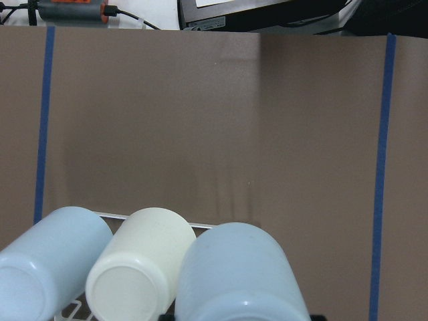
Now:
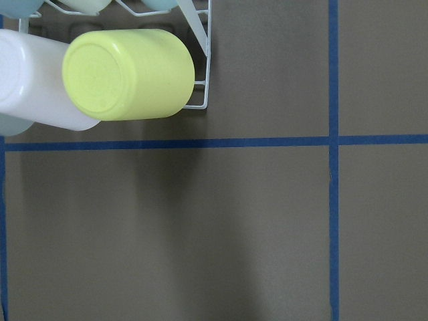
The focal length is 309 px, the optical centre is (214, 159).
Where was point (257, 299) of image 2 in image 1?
out of view
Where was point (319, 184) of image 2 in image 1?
out of view
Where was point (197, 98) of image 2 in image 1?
out of view
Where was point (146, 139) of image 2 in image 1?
out of view
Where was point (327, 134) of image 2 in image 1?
out of view
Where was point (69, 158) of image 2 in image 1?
out of view
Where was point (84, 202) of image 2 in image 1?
out of view
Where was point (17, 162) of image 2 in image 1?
out of view
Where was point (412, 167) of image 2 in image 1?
out of view
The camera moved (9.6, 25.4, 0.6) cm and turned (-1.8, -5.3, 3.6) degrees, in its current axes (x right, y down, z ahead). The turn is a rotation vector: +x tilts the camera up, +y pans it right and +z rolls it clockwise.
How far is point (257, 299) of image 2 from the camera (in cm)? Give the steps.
In image 1: out of view, so can't triangulate
Depth ≈ 35.0 cm
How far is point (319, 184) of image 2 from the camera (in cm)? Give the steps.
In image 1: out of view, so can't triangulate
Depth ≈ 33.9 cm
